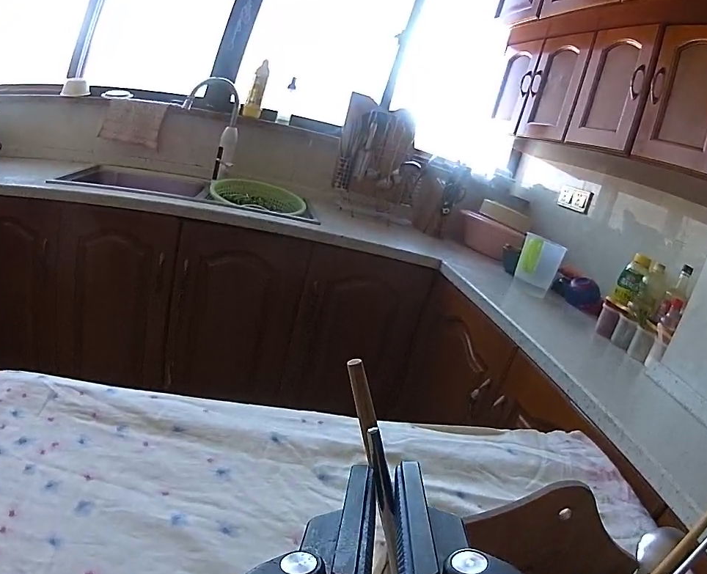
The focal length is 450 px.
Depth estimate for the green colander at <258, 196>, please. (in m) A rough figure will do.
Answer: Around 1.34 m.
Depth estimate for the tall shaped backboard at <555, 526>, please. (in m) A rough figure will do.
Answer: Around 0.17 m.
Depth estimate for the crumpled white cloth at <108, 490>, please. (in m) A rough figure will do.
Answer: Around 0.30 m.
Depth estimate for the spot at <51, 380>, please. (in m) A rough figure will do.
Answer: Around 0.39 m.
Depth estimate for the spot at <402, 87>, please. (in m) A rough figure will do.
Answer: Around 1.78 m.
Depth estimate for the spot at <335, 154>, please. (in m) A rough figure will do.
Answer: Around 1.63 m.
